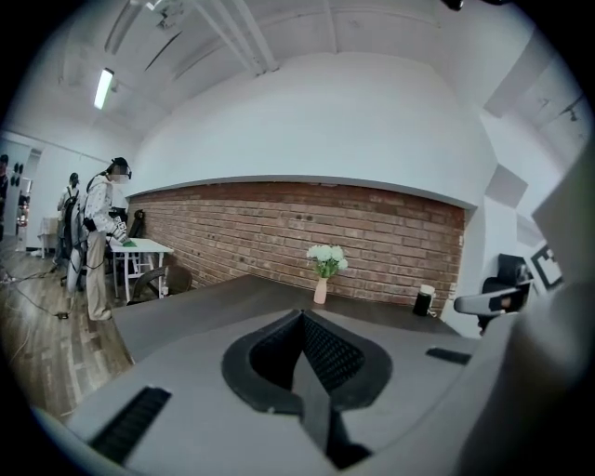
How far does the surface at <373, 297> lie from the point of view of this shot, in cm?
74.3cm
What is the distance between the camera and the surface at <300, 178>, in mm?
811mm
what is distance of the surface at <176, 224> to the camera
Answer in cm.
126.4cm
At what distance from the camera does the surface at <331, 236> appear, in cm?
83.2cm
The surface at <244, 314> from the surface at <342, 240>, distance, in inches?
25.1in
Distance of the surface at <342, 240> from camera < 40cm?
No
